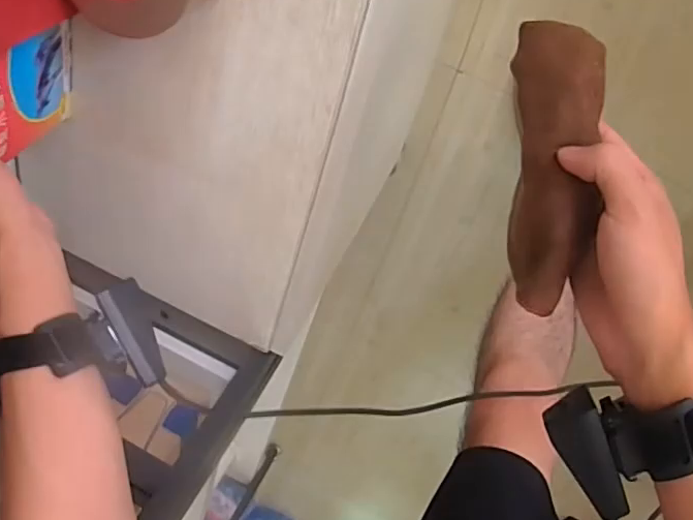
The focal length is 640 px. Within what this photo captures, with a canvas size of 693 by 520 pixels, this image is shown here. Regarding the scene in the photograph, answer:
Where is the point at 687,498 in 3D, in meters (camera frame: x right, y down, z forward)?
(0.171, 0.108, 0.259)

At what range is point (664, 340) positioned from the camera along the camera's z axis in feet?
0.88

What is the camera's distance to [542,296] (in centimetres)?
32.0

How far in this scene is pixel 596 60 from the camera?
30.2cm

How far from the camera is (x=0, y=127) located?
40.2 cm

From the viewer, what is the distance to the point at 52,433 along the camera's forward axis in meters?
0.31

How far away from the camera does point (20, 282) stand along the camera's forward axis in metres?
0.34

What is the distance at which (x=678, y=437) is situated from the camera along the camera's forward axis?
0.26m

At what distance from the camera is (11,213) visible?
0.35 m

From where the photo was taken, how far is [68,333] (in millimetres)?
343
